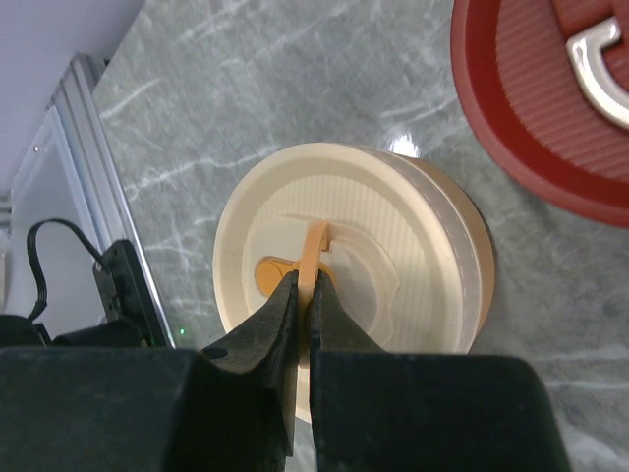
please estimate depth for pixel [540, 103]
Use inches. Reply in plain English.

Depth: 4.4 inches.

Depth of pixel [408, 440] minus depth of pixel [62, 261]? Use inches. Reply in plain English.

Estimated -16.8 inches.

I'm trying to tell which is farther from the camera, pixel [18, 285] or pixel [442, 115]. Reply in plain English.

The farther one is pixel [18, 285].

